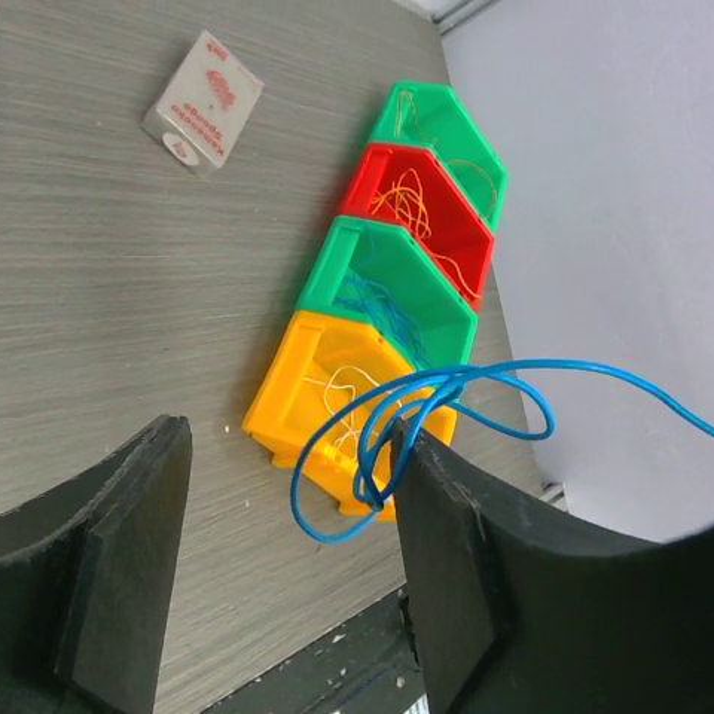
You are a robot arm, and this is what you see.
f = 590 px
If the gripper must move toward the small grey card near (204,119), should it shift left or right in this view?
left
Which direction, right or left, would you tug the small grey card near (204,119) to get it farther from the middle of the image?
left
